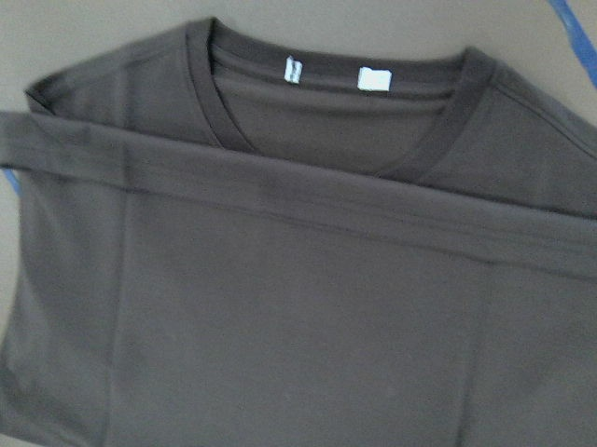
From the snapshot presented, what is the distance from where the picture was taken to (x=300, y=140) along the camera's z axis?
29.8 cm

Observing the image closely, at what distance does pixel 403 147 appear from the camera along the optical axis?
286mm

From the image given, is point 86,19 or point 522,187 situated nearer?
point 522,187

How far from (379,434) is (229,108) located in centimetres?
26.1

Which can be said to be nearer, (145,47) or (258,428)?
(145,47)

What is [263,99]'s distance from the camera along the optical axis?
0.982 ft

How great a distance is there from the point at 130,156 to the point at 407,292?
228mm

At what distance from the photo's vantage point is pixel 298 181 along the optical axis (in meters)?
0.302

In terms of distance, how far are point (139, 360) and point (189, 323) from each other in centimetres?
5.9

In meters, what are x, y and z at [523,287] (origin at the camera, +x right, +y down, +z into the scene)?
(0.146, 0.043, 0.281)

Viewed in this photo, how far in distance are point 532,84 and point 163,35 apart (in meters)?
0.247

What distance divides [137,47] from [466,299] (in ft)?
0.959

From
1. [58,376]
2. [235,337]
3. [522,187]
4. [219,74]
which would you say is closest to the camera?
[522,187]

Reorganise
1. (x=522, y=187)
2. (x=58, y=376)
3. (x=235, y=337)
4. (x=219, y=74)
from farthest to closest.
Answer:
(x=58, y=376) > (x=235, y=337) > (x=219, y=74) > (x=522, y=187)

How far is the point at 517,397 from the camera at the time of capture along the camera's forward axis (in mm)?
292

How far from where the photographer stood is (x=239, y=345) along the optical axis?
0.332 m

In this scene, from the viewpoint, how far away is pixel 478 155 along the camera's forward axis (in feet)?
0.902

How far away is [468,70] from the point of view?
0.268 m

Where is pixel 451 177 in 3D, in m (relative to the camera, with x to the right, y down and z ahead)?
(0.099, -0.029, 0.281)

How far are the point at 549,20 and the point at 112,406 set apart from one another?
0.430m

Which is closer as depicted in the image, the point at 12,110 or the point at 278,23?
the point at 278,23

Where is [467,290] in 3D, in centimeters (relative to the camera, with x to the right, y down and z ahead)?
(11.3, 4.6, 29.0)

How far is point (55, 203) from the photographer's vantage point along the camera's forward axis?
348mm
